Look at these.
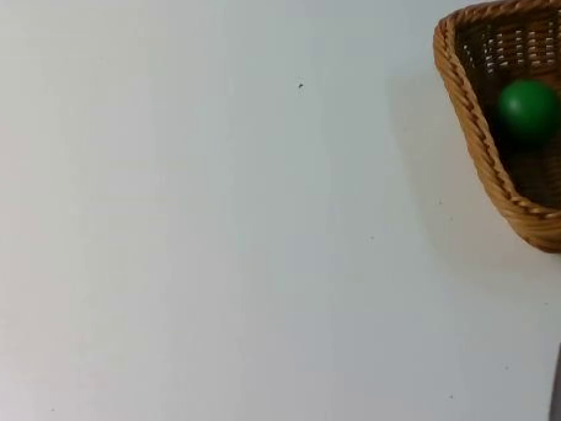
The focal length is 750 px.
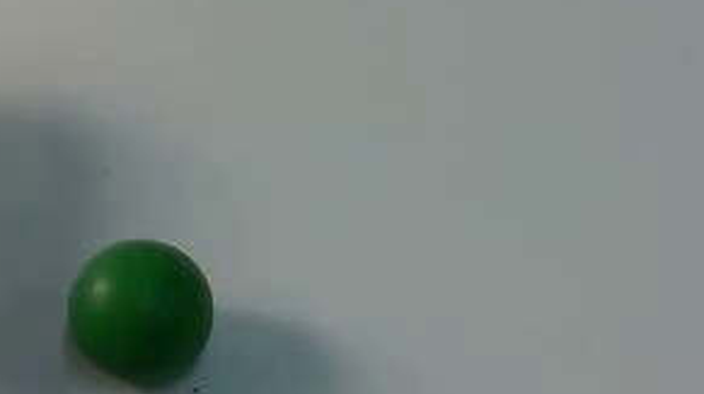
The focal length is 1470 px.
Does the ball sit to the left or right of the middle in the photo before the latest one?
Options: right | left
right

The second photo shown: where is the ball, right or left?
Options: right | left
left

